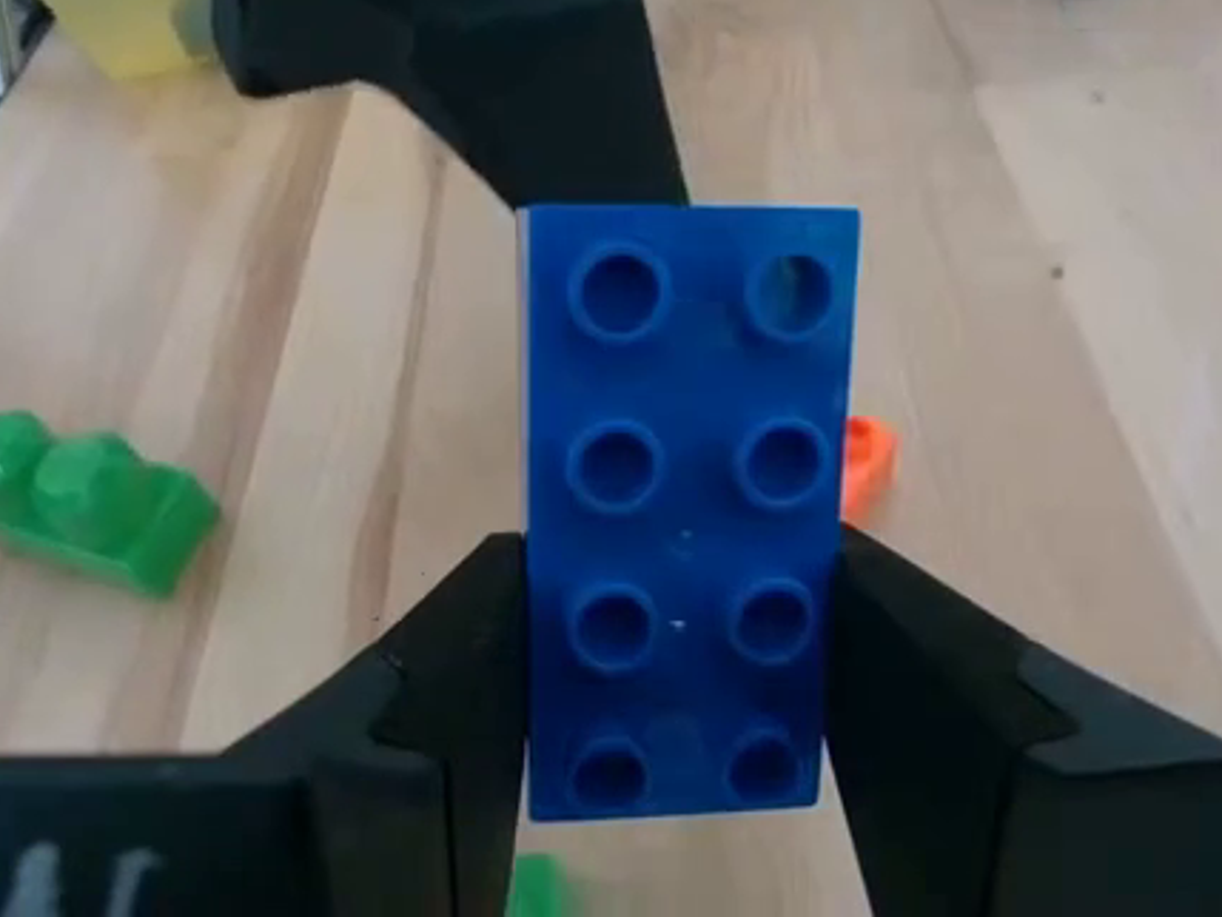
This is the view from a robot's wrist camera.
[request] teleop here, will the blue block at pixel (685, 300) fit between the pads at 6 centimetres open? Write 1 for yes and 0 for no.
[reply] 1
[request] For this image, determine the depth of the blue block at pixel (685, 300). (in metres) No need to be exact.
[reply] 0.08 metres
